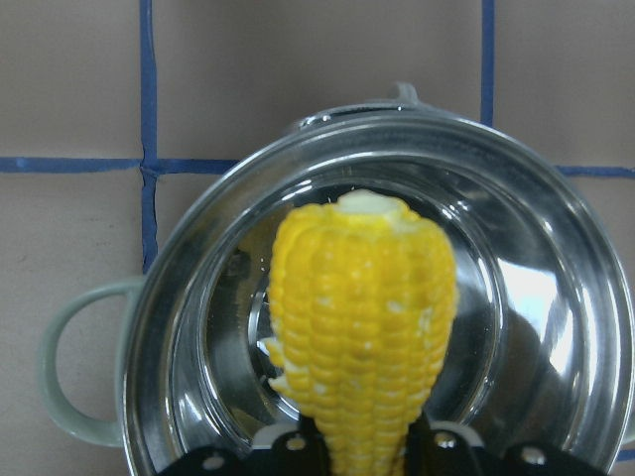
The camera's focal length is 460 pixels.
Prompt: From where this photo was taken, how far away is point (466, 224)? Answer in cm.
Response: about 26.6 cm

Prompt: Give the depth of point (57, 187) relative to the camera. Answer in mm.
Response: about 296 mm

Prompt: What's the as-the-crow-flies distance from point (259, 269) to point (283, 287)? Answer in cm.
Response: about 16.0 cm

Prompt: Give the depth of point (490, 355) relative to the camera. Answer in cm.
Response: about 29.5 cm

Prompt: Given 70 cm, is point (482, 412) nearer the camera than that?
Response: yes

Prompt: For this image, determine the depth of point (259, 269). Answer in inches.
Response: about 10.7 in

